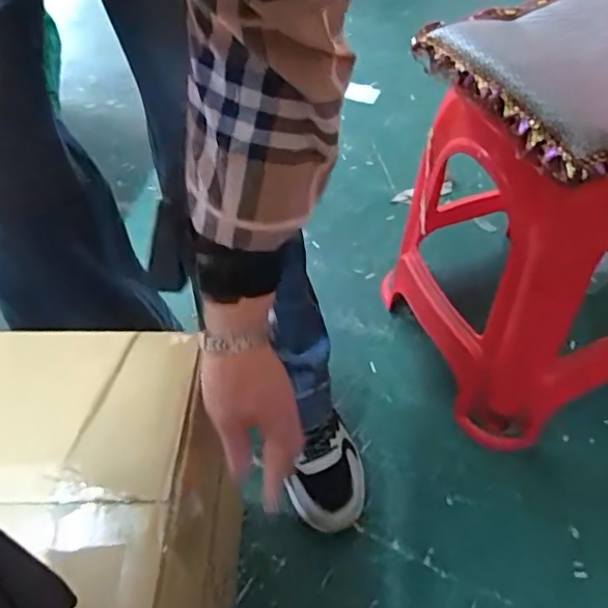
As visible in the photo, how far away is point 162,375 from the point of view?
1.679 feet

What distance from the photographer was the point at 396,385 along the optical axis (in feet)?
3.076

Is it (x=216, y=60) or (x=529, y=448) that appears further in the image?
(x=529, y=448)

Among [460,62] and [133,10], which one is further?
[460,62]

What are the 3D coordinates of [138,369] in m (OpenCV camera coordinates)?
(-0.136, 0.053, 0.516)

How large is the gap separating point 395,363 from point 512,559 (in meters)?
0.317

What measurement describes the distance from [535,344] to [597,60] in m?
0.344

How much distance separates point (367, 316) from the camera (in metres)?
1.027

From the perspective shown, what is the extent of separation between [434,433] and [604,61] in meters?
0.543

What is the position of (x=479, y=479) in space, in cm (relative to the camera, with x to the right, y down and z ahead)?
(24.2, 23.7, 82.9)

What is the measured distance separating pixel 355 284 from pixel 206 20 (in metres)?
0.772

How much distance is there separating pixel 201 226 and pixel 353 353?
0.618 meters

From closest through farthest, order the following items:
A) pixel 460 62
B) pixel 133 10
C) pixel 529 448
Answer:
pixel 133 10
pixel 460 62
pixel 529 448

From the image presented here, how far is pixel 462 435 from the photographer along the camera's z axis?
87.6 centimetres

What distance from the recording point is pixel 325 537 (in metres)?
0.793

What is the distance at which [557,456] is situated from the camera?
2.808 ft

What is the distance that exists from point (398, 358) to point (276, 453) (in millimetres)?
531

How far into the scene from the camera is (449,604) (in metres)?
0.740

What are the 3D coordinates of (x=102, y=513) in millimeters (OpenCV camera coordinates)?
(-135, 139, 433)

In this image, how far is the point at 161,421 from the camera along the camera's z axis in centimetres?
48.6

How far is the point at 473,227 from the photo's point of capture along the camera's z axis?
1182 mm

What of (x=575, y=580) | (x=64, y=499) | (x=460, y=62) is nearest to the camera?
(x=64, y=499)
